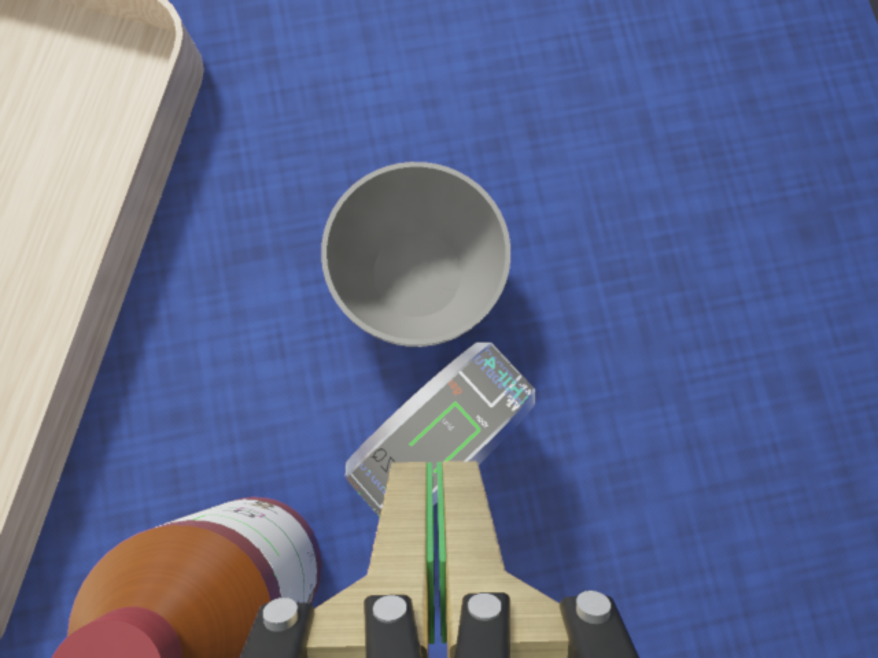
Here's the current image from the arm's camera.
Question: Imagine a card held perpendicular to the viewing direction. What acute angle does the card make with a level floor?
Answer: 10°

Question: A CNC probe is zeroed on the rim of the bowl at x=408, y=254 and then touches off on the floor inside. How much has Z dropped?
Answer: 0.04 m

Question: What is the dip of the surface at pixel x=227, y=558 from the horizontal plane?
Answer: 55°

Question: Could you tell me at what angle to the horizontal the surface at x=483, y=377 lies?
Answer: 37°

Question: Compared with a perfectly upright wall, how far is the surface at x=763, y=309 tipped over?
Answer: 90°

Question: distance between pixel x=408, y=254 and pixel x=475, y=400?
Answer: 0.12 m

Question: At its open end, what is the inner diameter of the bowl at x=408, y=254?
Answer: 0.08 m

